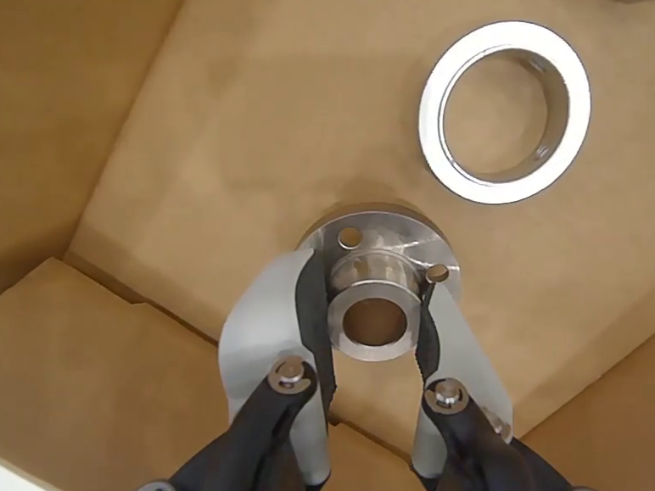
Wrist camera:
camera depth of the metal flanged bushing at pixel (542, 51): 10.8 cm.
the metal flanged bushing at pixel (542, 51) aperture needed: 4.9 cm.
measured distance the round metal flange at pixel (380, 253) to the metal flanged bushing at pixel (542, 51): 7.1 cm.
